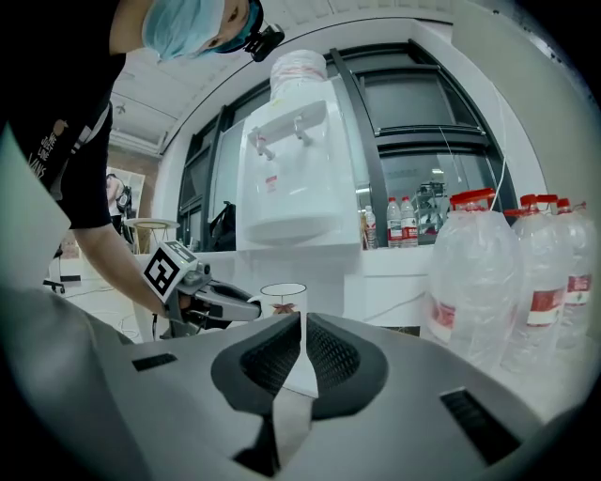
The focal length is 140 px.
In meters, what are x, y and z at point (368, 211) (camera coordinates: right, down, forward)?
(0.363, -0.158, 0.733)

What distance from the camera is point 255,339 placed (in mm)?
63

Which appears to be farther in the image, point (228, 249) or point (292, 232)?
point (228, 249)

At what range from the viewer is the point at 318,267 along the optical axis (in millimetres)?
345

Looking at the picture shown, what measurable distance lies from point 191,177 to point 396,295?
115.64 inches

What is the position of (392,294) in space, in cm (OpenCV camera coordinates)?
(33.5, 20.0, 45.7)

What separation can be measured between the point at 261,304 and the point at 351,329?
0.170 meters

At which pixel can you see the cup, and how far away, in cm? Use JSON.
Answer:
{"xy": [284, 300], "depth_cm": 19.5}

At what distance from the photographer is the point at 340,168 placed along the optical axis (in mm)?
259

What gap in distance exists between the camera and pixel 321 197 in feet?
0.961

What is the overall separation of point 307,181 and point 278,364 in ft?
1.059

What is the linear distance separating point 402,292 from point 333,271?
0.347m

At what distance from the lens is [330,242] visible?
25.9 cm

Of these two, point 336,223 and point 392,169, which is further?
point 392,169

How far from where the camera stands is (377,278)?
48.8cm

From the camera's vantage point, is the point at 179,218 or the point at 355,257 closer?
the point at 355,257

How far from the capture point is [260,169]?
376 mm

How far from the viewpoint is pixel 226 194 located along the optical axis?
4.696 ft
